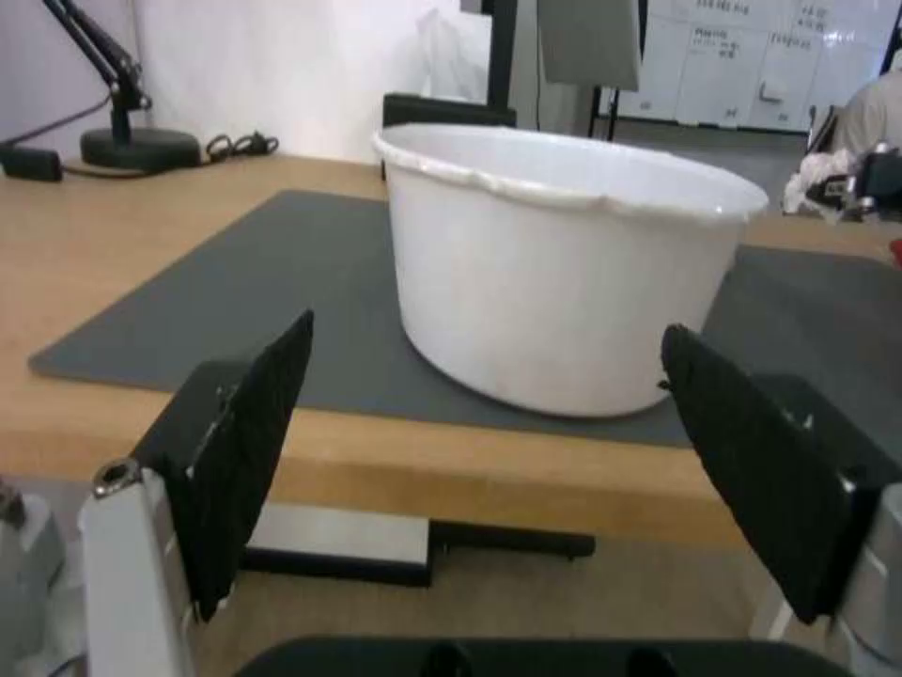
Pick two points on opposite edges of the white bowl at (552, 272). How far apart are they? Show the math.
True size ≈ 17.1 cm
Edge pixels: (394, 243), (711, 302)
Size in pixels = √((711 − 394)² + (302 − 243)²) = 322 px
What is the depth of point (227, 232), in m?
0.43
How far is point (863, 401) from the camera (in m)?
0.28
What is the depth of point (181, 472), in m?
0.07
